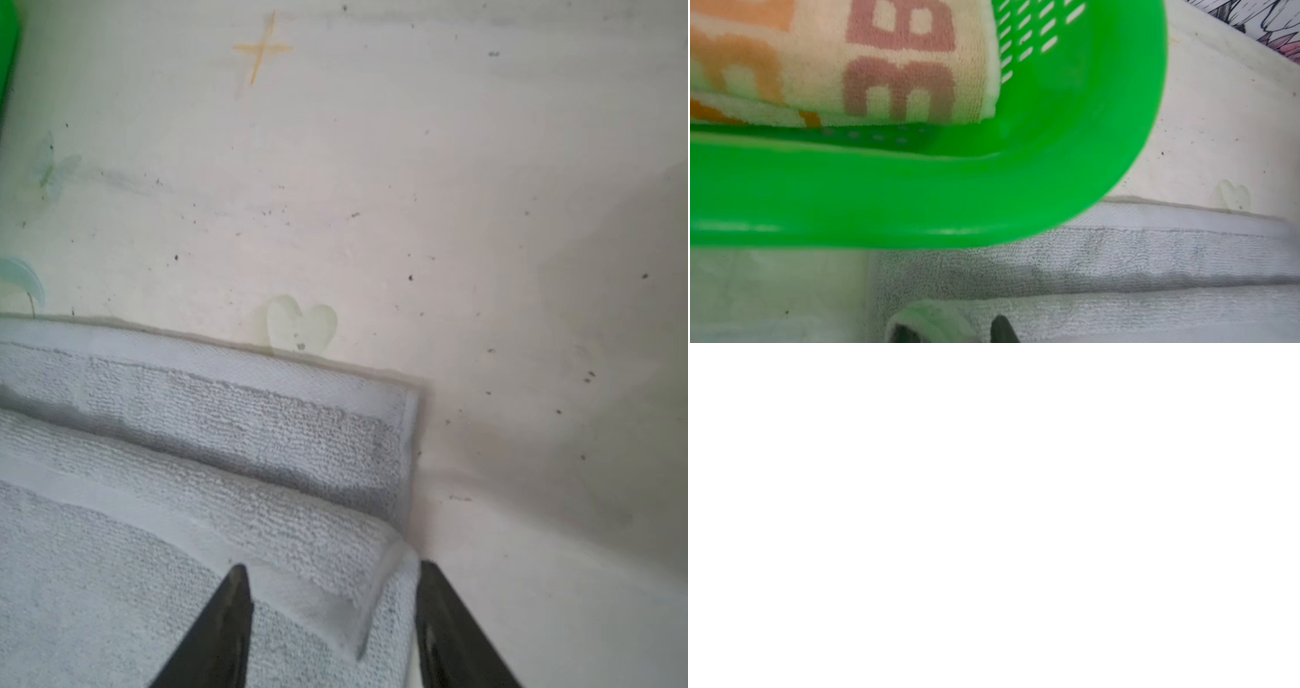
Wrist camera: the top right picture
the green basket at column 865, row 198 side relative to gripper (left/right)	left
